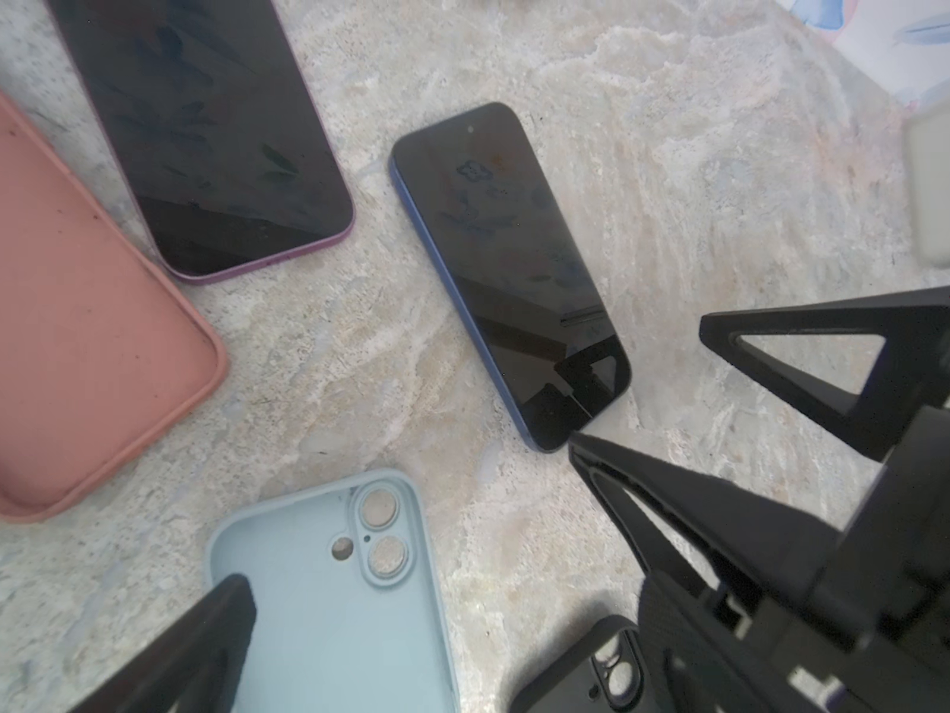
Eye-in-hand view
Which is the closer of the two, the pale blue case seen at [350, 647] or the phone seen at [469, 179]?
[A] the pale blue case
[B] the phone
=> A
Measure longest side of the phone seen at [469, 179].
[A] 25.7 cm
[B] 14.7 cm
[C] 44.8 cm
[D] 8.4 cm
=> B
